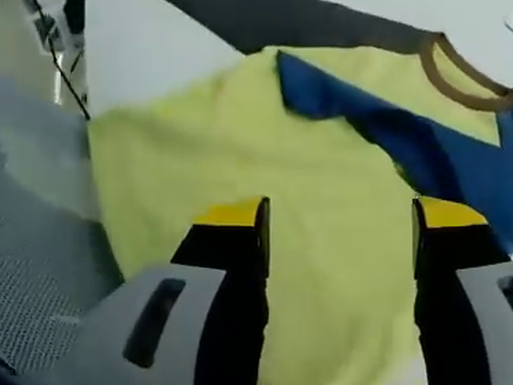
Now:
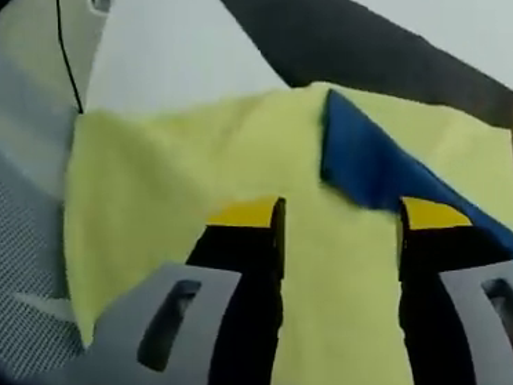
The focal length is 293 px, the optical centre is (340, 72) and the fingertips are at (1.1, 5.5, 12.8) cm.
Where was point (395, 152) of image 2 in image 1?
[333, 81]
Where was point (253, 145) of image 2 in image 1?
[233, 101]
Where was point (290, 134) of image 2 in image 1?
[257, 87]
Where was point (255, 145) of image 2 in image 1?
[235, 100]
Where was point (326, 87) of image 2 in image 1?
[275, 49]
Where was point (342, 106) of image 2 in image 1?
[290, 61]
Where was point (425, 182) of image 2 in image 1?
[359, 95]
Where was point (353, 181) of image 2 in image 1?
[308, 103]
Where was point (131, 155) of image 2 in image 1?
[145, 131]
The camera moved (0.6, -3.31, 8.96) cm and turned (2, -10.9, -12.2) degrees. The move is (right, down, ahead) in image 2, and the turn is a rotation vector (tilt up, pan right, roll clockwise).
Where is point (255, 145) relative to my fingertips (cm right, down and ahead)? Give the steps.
In image 1: (235, 100)
Lens distortion: too large to triangulate
Estimated depth: about 19.5 cm
Right of the camera: about -5.9 cm
Down from the camera: about 5.1 cm
From the fingertips = (right, down, depth) - fingertips = (-5.9, 5.1, 19.5) - (1.1, 5.5, 12.8) = (-7.0, -0.4, 6.7) cm
Between the fingers? no
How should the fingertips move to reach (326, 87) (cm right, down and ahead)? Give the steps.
In image 1: (275, 49)
Lens distortion: small
Without the rotation = (275, 49) rotated by (-2, 10.9, 12.2) degrees = (337, 53)
Shift in y = 53 - 87 = -34 px
Pixels from centre = 53 - 72 = -19 px
Depth = (focal length * move down - pixels from centre * move ahead) / shift = (293 * (-3.31) - (-19) * 8.96) / (-34) = (-969.83 - (-170.24)) / (-34) = -799.59 / (-34) = 23.5 cm
Right of the camera = (x - centre x) * depth / focal length = (326 - 340) * 23.5 / 293 = -1.1 cm
Down from the camera = (y - centre y) * depth / focal length = (87 - 72) * 23.5 / 293 = 1.2 cm
From the fingertips = (right, down, depth) - fingertips = (-1.1, 1.2, 23.5) - (1.1, 5.5, 12.8) = (-2.2, -4.3, 10.7) cm
Between the fingers? no
